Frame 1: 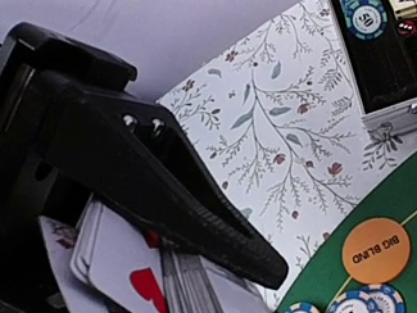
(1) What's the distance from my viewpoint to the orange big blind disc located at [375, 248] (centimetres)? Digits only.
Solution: 27.7
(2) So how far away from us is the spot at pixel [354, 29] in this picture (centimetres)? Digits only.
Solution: 39.2
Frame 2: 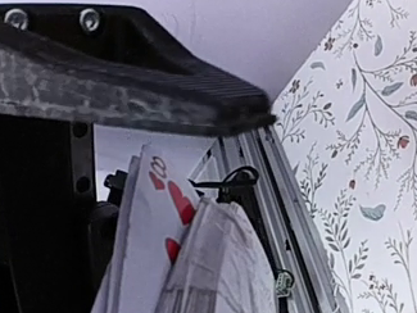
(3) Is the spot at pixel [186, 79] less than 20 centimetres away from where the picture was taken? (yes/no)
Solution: Yes
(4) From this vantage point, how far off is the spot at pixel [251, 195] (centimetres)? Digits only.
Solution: 47.0
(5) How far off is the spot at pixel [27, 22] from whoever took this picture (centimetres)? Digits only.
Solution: 10.1
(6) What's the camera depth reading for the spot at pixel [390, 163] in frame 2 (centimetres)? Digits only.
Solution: 31.6
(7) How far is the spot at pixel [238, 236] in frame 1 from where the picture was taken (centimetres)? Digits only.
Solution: 12.5
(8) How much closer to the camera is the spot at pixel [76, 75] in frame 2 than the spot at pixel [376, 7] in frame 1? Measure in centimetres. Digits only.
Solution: 30.5
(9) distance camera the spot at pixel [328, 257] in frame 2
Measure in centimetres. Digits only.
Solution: 33.6
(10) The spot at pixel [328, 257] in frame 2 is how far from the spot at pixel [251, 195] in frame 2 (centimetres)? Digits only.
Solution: 14.8
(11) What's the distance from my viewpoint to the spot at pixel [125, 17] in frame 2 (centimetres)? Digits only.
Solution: 11.5
